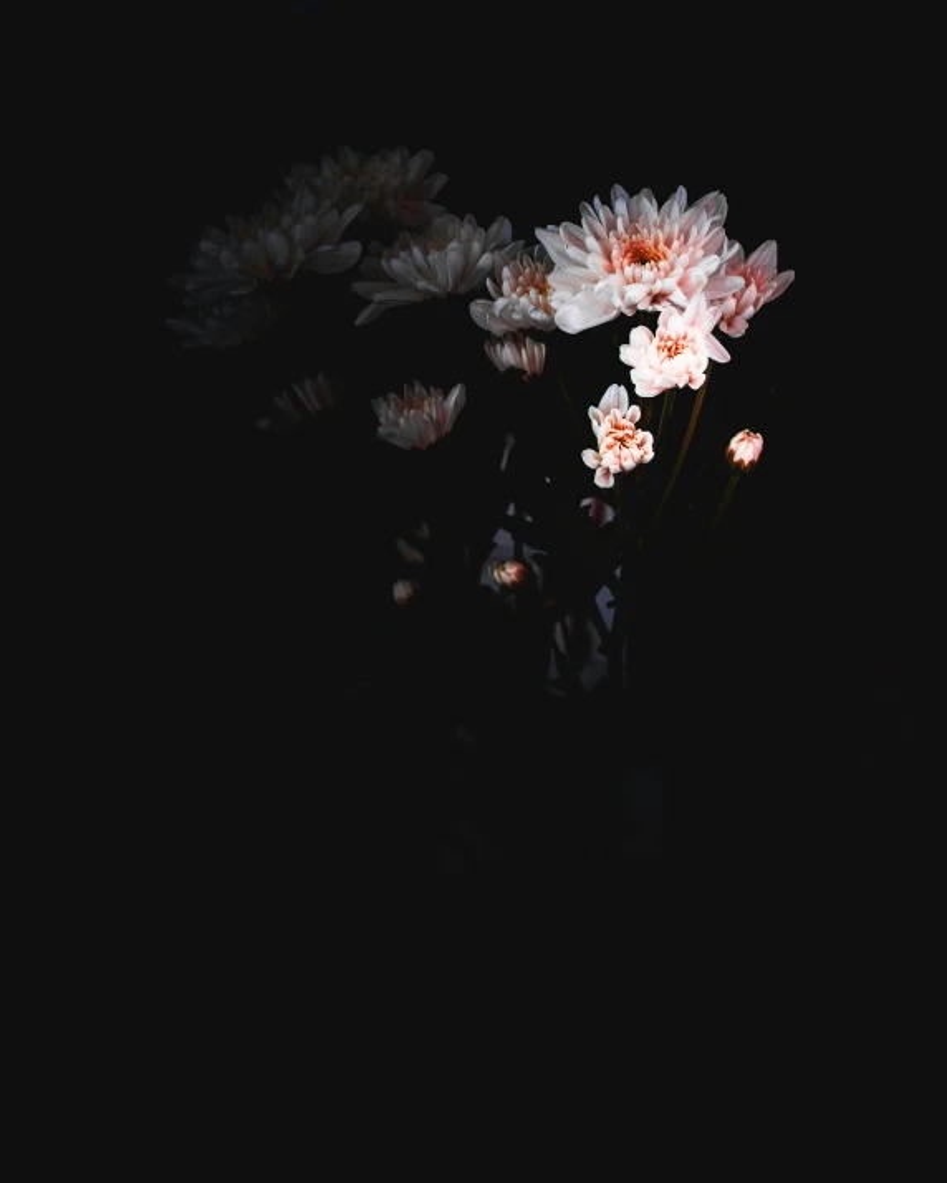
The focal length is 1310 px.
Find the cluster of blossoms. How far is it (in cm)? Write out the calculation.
Position in the image: (616, 437)
Edge pixels: (610, 487), (620, 386)
Size in pixels = sqrt((620 - 610)^2 + (487 - 386)^2) = 101 px
Physical size ≈ 3.6 cm
Depth = focal length * physical size / size in pixels = 1310 * 3.6 / 101 = 46.7 cm
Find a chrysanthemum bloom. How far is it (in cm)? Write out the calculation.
Position in the image: (636, 257)
Edge pixels: (550, 280), (722, 234)
Size in pixels = sqrt((722 - 550)^2 + (280 - 234)^2) = 178 px
Physical size ≈ 6.2 cm
Depth = focal length * physical size / size in pixels = 1310 * 6.2 / 178 = 45.6 cm
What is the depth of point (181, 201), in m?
0.671
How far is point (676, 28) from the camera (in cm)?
66.6
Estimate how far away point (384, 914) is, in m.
0.587
